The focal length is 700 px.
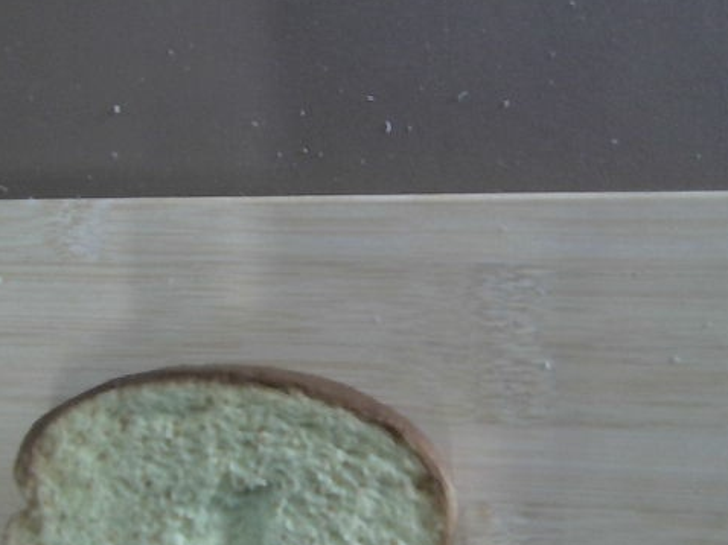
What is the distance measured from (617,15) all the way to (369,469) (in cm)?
13.0

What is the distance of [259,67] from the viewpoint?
19.6 cm

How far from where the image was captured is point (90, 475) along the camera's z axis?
163mm

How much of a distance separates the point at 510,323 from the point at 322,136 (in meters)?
0.072

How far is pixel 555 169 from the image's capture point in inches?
7.26

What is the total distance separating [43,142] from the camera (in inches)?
8.06

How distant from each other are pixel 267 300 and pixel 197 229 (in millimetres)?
26

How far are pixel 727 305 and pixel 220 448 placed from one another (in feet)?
0.401

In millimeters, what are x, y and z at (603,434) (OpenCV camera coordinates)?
(57, 39, 167)

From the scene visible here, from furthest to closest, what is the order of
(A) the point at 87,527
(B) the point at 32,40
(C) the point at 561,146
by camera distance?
(B) the point at 32,40
(C) the point at 561,146
(A) the point at 87,527

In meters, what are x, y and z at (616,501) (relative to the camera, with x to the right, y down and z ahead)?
(0.060, 0.055, 0.166)

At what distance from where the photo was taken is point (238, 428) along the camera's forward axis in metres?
0.159

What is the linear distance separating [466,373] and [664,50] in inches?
3.80

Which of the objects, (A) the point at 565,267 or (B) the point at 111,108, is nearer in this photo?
(A) the point at 565,267

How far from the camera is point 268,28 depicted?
19.6 cm

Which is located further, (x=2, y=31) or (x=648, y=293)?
(x=2, y=31)

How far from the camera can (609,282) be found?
0.168 m

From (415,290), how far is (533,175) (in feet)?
0.147

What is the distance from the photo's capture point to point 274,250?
0.179 meters

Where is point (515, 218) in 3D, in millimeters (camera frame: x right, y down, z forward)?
(37, -13, 171)

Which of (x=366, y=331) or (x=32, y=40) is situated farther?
(x=32, y=40)

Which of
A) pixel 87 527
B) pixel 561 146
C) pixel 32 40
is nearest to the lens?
pixel 87 527

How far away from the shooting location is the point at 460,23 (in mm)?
189
